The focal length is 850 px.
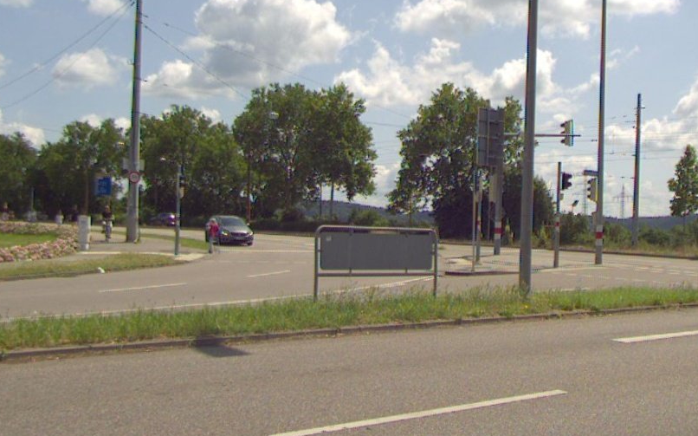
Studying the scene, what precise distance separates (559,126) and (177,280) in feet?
81.2

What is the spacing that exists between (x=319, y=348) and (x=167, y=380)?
211 centimetres

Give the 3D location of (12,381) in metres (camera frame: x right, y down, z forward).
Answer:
(-2.65, 1.25, 6.83)

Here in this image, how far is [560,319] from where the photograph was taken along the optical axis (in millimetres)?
11860

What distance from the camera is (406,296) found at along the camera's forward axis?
37.7 ft

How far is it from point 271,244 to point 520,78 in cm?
2869

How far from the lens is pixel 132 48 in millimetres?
41822

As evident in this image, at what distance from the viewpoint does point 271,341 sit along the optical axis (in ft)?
29.9

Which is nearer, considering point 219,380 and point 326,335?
point 219,380

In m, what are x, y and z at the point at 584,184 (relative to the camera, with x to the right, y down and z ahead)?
(9.02, -1.22, 32.19)

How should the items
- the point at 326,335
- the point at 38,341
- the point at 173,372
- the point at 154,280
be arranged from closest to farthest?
the point at 173,372, the point at 38,341, the point at 326,335, the point at 154,280

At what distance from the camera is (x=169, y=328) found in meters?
9.16

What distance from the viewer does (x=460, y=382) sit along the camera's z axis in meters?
7.34

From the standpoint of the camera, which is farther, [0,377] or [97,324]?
[97,324]

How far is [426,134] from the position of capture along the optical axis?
79050mm

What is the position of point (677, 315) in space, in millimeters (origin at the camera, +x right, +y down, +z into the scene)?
(5004, 1437, 12727)

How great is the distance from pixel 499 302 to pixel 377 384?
543 cm

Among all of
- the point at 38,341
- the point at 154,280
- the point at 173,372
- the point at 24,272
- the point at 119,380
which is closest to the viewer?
the point at 119,380

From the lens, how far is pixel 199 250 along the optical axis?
3517cm

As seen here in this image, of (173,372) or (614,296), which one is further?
(614,296)

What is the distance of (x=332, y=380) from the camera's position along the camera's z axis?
7492 millimetres

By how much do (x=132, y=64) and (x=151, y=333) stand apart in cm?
3487

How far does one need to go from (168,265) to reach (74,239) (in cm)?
1155
